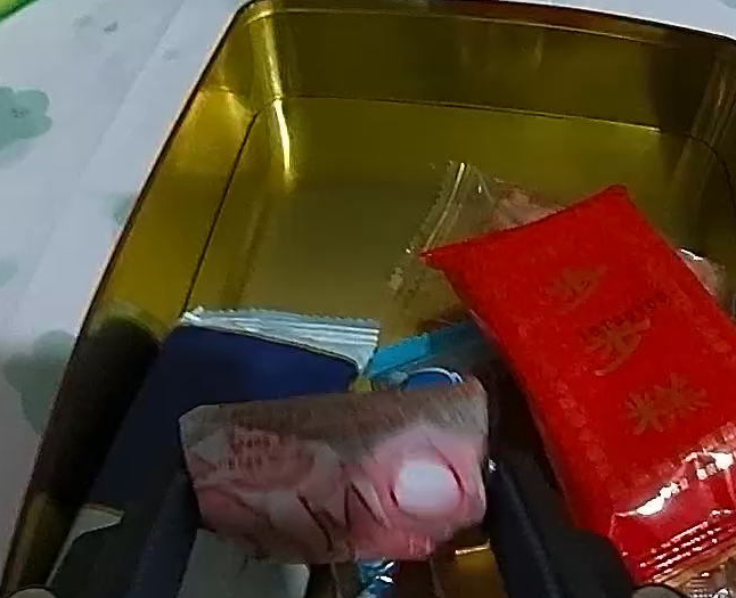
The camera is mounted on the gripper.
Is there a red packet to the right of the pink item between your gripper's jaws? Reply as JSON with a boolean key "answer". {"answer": true}
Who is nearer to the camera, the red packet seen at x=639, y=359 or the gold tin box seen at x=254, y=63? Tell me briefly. The nearer one is the red packet.
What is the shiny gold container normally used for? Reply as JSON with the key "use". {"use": "holding or storing things"}
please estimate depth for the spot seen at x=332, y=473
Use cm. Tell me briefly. That's 10.1 cm.
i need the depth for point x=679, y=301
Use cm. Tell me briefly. Point x=679, y=301 sits about 14.7 cm away.
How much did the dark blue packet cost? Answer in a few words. Can't tell from the photo.
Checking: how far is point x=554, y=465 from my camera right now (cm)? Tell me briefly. It's 13.6 cm away.
